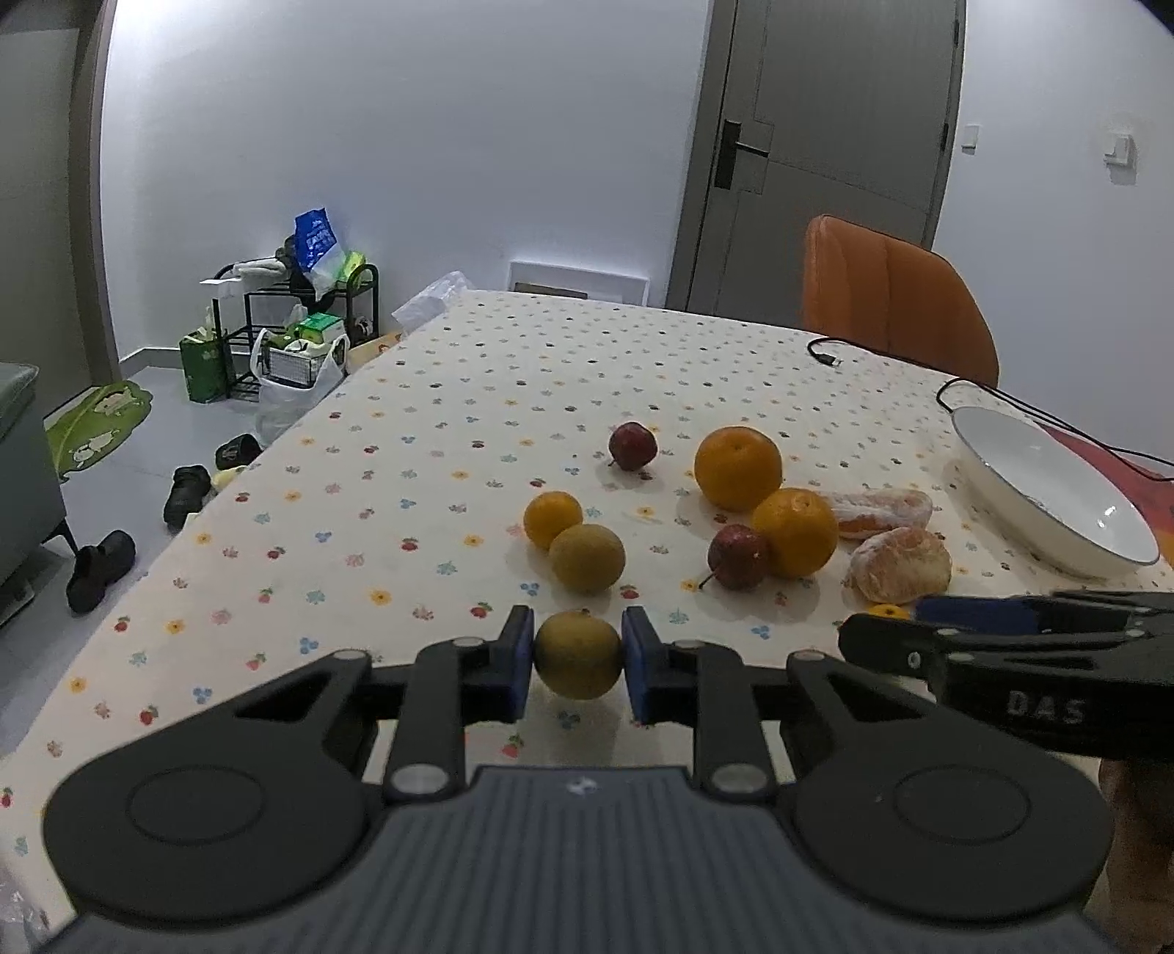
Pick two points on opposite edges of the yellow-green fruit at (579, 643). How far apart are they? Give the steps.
True size: about 2.3 cm
Opposite edges: (579, 610), (579, 700)
Size in pixels = 700 - 610 = 90 px
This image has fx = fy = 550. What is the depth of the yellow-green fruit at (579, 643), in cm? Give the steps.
Depth = focal length * true size / size in pixels = 550 * 2.3 / 90 = 14.1 cm
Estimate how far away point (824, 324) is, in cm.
61.3
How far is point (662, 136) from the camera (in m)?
1.415
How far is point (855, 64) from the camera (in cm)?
117.8
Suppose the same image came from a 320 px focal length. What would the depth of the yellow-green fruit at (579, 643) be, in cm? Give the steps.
Depth = focal length * true size / size in pixels = 320 * 2.3 / 90 = 8.2 cm
